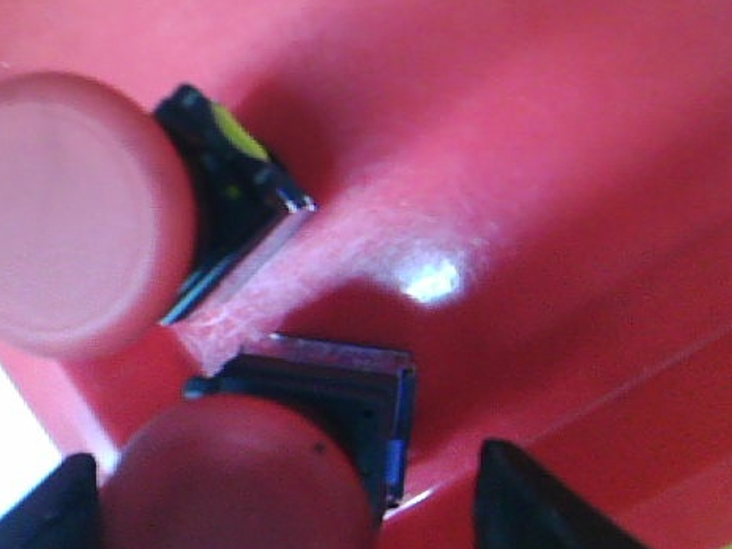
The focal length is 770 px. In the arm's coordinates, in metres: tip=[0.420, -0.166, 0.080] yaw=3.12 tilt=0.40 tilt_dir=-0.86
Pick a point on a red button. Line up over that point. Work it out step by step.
Red button: at (237, 511)
Spot straight below the gripper: (304, 508)
Gap right in the image ≈ -0.003 m
Gap up in the image ≈ 0.006 m
Image right, in the arm's axes = (cos(yaw), sin(yaw)) = (cos(3.12), sin(3.12)) = (-1.000, 0.022)
Image up, in the arm's axes = (-sin(yaw), cos(yaw)) = (-0.022, -1.000)
Move = gap right × image right + gap up × image up = -0.003 × (-1.000, 0.022) + 0.006 × (-0.022, -1.000) = (0.003, -0.006) m
New position = tip + move = (0.420, -0.166) + (0.003, -0.006) = (0.423, -0.172) m
Distance to move = √(0.003² + (-0.006)²) = 0.007 m
Lined up before moving (within 0.02 m)? 0.007 < 0.02, so yes
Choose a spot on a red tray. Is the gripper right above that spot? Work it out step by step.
Red tray: at (535, 131)
Spot straight below the gripper: (304, 508)
Gap right in the image ≈ 0.034 m
Gap up in the image ≈ 0.061 m
Image right, in the arm's axes = (cos(yaw), sin(yaw)) = (cos(3.12), sin(3.12)) = (-1.000, 0.022)
Image up, in the arm's axes = (-sin(yaw), cos(yaw)) = (-0.022, -1.000)
Move = gap right × image right + gap up × image up = 0.034 × (-1.000, 0.022) + 0.061 × (-0.022, -1.000) = (-0.035, -0.060) m
New position = tip + move = (0.420, -0.166) + (-0.035, -0.060) = (0.385, -0.226) m
Distance to move = √((-0.035)² + (-0.060)²) = 0.069 m
Lined up (within 0.02 m)? 0.069 ≥ 0.02, so no
